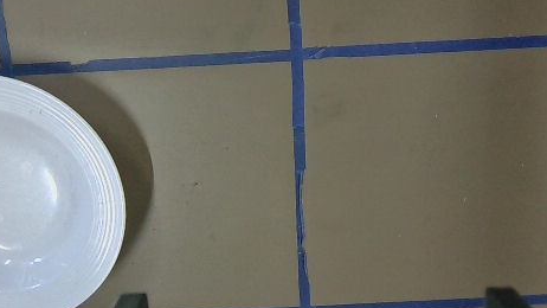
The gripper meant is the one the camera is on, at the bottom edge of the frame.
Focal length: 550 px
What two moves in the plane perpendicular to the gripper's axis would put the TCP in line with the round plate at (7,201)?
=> Move 9.6 in to the left and 2.2 in down.
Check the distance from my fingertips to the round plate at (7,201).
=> The gap is 15.9 in.
